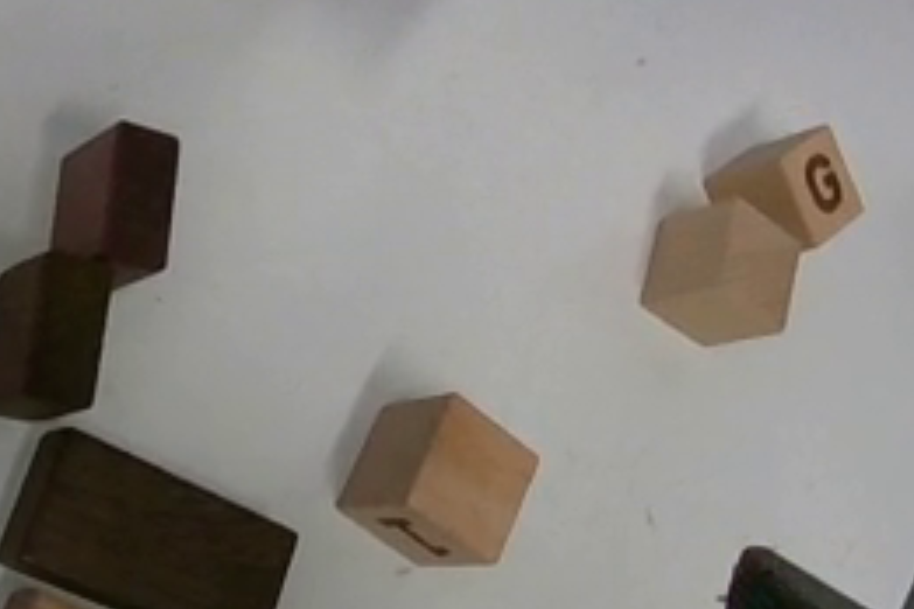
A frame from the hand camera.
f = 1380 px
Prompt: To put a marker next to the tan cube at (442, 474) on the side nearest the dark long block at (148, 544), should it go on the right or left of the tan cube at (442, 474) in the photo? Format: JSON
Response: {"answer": "left"}

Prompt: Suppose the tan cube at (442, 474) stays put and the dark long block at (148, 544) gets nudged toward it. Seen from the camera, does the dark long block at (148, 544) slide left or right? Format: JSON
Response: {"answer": "right"}

